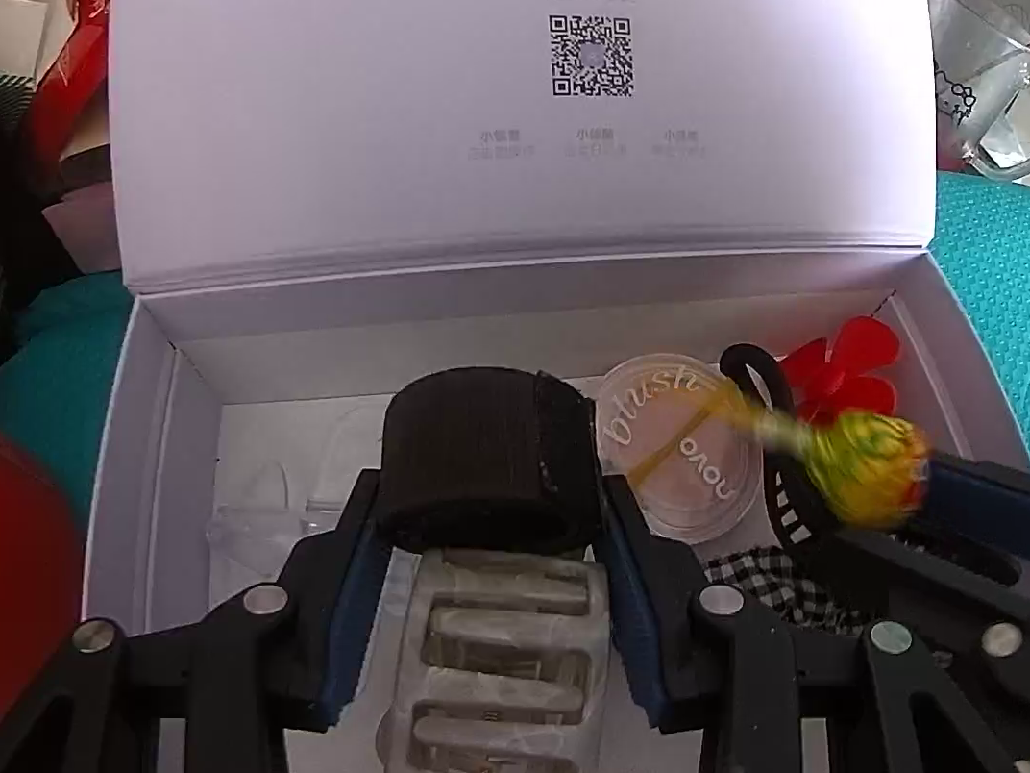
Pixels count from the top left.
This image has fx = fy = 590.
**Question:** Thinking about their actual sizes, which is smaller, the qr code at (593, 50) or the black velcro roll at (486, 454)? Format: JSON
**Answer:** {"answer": "qr code"}

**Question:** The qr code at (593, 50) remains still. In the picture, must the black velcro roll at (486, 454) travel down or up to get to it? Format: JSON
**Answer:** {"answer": "up"}

